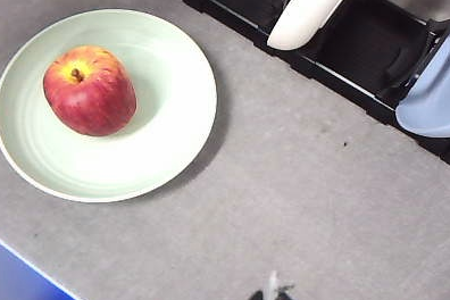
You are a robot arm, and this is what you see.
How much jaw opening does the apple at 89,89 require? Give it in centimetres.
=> Something like 7 centimetres.
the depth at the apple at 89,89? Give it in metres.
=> Roughly 0.42 metres from the viewpoint.
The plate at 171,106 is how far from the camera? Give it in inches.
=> Approximately 19 inches.
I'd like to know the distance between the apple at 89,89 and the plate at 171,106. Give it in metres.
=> Roughly 0.09 metres.
